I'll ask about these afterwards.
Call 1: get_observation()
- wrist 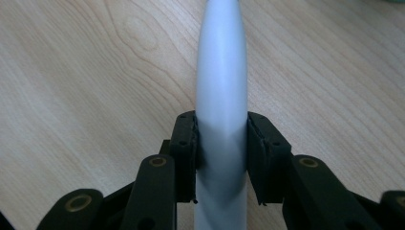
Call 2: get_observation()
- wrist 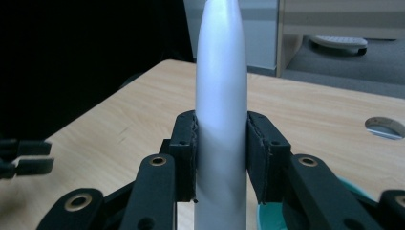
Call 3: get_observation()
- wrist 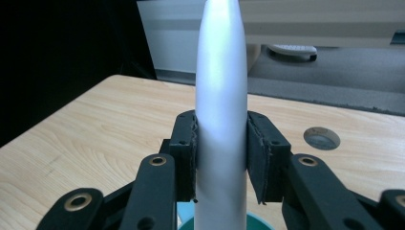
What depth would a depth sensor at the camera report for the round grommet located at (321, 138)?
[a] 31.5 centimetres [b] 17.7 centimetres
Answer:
a
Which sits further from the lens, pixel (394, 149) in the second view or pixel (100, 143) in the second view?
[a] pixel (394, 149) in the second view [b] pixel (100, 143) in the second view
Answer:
b
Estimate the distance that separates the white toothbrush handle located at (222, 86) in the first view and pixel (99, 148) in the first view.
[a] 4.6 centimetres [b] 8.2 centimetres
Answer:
b
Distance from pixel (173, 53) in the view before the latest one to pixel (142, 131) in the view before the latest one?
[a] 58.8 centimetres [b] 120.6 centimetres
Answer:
b
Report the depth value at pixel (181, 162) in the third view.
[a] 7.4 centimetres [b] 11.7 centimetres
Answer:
a
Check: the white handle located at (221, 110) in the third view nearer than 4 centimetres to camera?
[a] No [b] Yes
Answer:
a
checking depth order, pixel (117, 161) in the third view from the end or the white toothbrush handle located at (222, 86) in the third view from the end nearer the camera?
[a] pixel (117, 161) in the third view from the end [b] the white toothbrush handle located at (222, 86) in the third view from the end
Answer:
b
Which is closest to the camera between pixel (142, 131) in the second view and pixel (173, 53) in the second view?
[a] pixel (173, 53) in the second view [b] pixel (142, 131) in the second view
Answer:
b
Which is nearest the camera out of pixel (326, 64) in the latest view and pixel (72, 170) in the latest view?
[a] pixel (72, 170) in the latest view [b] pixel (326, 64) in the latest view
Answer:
a
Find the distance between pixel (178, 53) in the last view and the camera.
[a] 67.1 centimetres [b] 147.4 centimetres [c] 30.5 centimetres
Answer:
b
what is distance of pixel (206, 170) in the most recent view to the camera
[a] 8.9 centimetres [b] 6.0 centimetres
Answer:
a
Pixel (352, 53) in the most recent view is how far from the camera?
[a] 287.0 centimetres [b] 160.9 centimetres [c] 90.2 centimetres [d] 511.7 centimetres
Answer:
b
